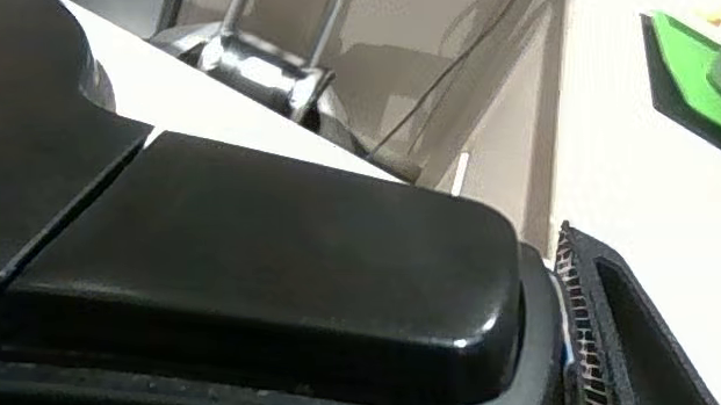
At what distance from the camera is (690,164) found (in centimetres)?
80.1

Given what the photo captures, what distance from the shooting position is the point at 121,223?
0.070 meters

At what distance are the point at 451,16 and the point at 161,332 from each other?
1533mm

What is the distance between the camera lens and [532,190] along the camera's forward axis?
2.496 ft

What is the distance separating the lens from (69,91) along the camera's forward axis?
8.9 centimetres

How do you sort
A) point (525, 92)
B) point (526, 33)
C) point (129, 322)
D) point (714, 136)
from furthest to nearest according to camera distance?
point (526, 33) → point (525, 92) → point (714, 136) → point (129, 322)

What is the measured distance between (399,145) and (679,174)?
92.4 centimetres

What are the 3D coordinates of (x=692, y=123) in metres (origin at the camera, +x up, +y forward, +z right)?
(0.094, 0.880, 0.396)

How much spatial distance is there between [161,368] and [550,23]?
1.133 meters

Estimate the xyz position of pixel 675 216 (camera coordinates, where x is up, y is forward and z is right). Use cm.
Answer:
(-1.3, 70.3, 30.3)

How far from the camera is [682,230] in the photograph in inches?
27.22

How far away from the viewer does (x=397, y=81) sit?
165.1cm

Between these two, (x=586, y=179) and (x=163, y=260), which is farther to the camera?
(x=586, y=179)

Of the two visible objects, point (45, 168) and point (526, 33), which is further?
point (526, 33)

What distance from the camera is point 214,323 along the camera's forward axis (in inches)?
2.46

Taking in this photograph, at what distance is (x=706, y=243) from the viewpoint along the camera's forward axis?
2.273 ft

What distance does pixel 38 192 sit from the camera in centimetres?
7.2

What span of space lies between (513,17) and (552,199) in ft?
2.621

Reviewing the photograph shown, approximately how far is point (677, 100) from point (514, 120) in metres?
0.226

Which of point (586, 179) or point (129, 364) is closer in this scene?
point (129, 364)

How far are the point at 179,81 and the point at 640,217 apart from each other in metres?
0.413

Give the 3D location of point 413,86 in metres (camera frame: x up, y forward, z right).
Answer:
(0.245, 1.641, 0.118)

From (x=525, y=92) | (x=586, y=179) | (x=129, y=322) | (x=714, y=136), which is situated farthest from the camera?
(x=525, y=92)
